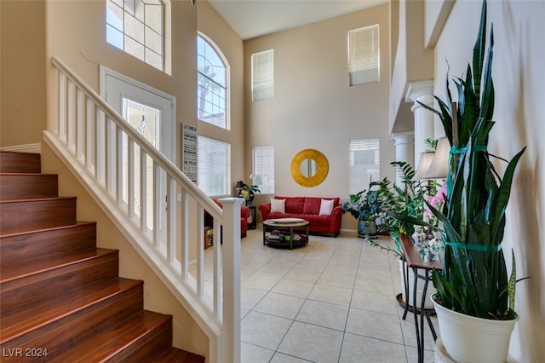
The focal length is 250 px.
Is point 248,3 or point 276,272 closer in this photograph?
point 276,272

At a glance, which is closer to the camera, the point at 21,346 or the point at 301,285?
the point at 21,346

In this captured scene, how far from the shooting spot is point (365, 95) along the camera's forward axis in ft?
19.8

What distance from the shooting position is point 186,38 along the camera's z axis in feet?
12.4

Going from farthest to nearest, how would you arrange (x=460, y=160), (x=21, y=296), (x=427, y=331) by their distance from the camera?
(x=427, y=331) > (x=21, y=296) > (x=460, y=160)

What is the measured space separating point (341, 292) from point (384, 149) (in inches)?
161

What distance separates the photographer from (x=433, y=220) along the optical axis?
2139 mm

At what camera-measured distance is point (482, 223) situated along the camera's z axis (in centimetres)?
98

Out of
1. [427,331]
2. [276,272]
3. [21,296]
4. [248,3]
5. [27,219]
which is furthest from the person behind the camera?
[248,3]

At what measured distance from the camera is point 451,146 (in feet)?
3.80

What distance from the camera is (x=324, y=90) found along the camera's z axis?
643 cm

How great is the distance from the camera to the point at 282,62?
22.4ft

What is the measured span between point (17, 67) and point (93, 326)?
8.29 feet

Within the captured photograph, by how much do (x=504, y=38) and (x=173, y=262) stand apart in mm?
2249

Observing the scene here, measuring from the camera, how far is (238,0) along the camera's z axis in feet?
18.2

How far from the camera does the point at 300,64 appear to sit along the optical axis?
21.9ft

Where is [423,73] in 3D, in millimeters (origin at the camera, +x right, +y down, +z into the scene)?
(1539, -1097, 2574)

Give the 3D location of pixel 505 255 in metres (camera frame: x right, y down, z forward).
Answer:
(1.14, 0.36, 1.24)

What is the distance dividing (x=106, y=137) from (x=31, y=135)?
1026mm

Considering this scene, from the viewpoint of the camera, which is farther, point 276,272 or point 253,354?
point 276,272

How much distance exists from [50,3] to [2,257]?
222cm

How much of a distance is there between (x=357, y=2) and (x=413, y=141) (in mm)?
3487

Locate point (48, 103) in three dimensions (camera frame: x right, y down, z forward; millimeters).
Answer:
(-2005, -696, 2260)
